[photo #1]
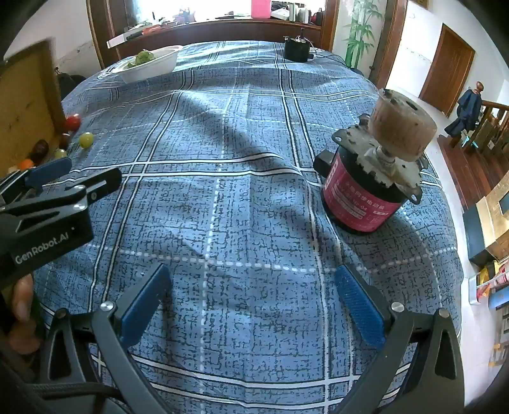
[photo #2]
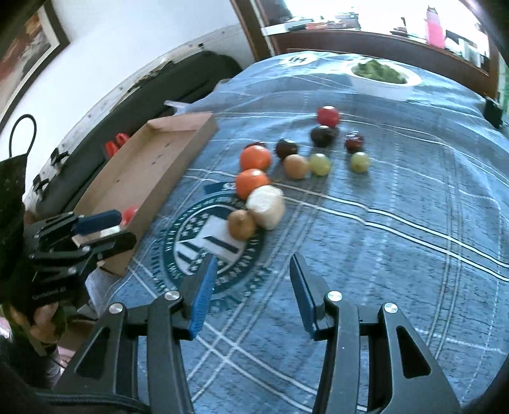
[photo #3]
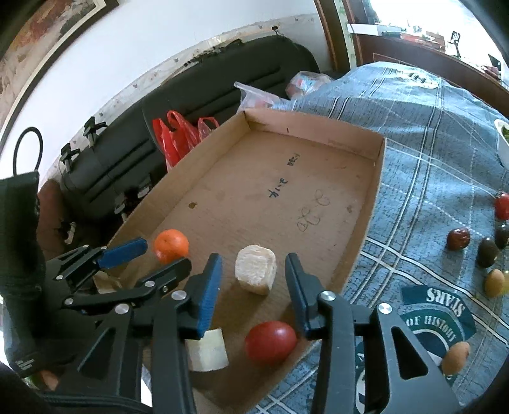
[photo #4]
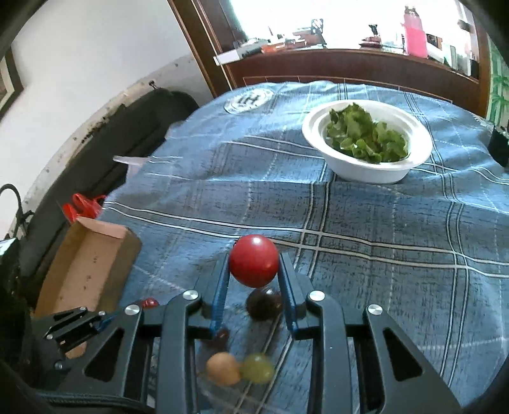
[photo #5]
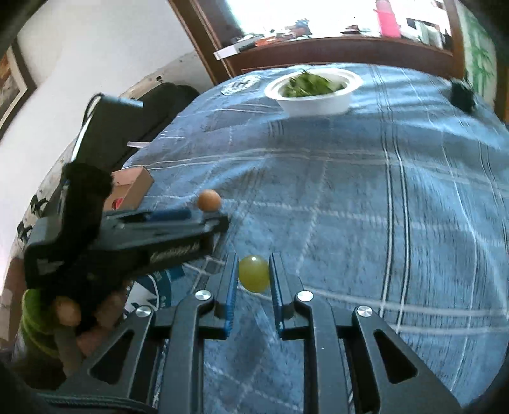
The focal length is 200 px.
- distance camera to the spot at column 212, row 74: 118 centimeters
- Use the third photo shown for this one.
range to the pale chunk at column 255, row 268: 13 centimeters
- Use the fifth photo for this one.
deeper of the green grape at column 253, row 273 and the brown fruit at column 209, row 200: the brown fruit
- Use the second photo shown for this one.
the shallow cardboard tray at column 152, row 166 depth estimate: 32 centimeters
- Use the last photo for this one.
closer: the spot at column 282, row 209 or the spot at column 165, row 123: the spot at column 282, row 209
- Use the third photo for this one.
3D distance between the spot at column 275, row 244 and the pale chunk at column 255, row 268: 4 centimeters
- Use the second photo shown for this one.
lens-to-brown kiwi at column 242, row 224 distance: 17 centimeters
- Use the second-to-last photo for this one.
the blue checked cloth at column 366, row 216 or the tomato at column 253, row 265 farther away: the blue checked cloth
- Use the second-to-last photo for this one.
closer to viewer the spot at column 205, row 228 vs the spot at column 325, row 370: the spot at column 325, row 370
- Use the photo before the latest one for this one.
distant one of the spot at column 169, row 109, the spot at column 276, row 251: the spot at column 169, row 109
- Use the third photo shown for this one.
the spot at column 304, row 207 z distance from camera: 18 centimeters
